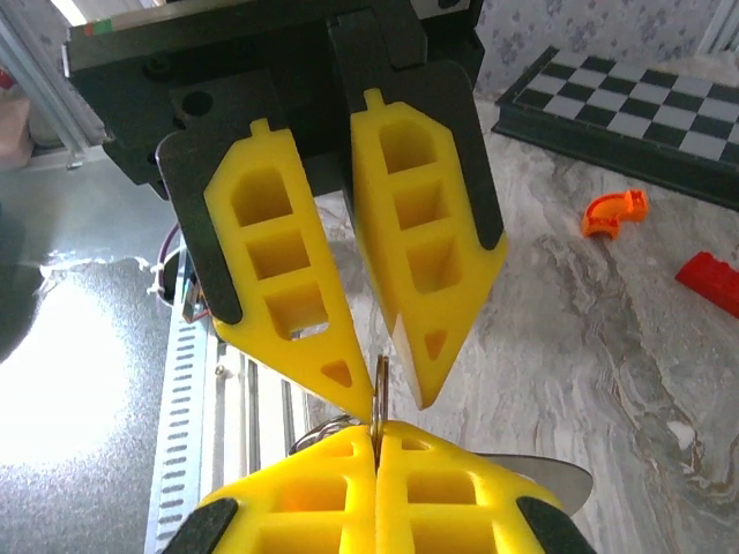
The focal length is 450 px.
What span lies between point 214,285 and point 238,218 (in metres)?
0.01

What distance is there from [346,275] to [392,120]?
1.269ft

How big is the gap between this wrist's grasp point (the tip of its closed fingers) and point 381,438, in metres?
0.01

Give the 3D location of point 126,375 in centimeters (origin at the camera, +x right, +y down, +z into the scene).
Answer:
(-23.3, 9.3, 42.6)

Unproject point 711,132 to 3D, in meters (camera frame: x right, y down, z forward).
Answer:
(0.390, -0.167, 0.511)

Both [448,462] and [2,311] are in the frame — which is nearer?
[448,462]

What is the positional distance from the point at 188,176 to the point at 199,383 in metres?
0.37

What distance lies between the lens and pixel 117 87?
3.66 inches

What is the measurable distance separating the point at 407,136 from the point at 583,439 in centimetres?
34.3

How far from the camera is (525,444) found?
1.170ft

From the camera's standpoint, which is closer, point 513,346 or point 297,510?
point 297,510

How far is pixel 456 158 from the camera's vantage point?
0.310ft

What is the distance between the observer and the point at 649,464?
339mm

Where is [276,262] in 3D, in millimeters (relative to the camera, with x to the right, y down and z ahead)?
(-20, -3, 97)

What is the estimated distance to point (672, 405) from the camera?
0.36 metres

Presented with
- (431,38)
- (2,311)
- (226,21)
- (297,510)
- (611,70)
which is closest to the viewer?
(297,510)

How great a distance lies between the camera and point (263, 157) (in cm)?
9.1

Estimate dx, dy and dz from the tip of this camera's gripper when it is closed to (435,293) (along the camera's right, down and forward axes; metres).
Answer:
(0.012, -0.032, 0.000)

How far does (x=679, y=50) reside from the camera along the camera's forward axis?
29.36 inches

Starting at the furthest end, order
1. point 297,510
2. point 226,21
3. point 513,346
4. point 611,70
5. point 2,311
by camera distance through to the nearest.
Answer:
point 611,70 > point 2,311 > point 513,346 > point 226,21 > point 297,510

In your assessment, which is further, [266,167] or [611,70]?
[611,70]

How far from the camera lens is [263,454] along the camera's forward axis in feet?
1.21

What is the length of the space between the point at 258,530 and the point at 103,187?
2.178 feet

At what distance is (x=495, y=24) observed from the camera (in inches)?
25.86

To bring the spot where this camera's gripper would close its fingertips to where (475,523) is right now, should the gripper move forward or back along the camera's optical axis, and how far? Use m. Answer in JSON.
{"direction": "back", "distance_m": 0.034}

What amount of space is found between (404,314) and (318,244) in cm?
2.3

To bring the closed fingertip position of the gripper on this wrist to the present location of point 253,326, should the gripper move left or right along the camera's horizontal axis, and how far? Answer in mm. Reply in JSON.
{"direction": "left", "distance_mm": 24}
